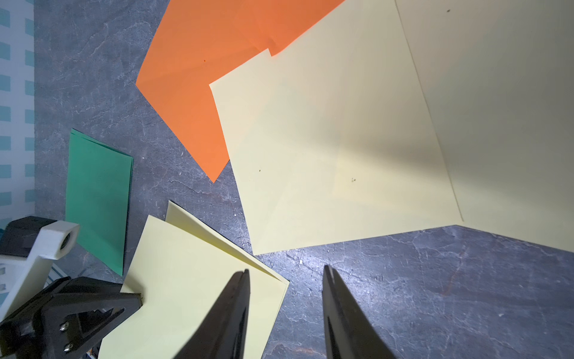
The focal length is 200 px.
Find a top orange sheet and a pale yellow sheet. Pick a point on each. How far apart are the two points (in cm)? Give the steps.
Top orange sheet: pixel (210, 35), depth ≈ 23.4 cm
Pale yellow sheet: pixel (339, 170), depth ≈ 18.4 cm
Difference in the image plane ≈ 20.0 cm
Depth difference = 23.4 - 18.4 = 5.0 cm
Total distance = sqrt(difference in the image plane^2 + depth difference^2) = sqrt(20.0^2 + 5.0^2) = 20.6 cm
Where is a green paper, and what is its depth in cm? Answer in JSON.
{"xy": [98, 166], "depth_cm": 34.2}
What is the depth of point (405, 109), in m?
0.161
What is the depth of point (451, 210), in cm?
15.3
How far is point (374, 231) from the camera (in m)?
0.176
